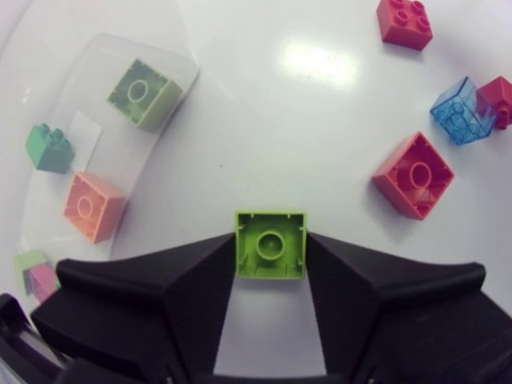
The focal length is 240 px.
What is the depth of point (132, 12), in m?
0.148
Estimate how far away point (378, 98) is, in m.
0.128
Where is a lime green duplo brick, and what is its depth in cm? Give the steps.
Location: (270, 230)
Opposite edges: (270, 212), (270, 278)
Span in the image = 278 - 212 = 66 px
Physical span: about 3.0 cm
Depth = focal length * physical span / span in the image = 240 * 3.0 / 66 = 10.9 cm
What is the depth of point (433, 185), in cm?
10.7
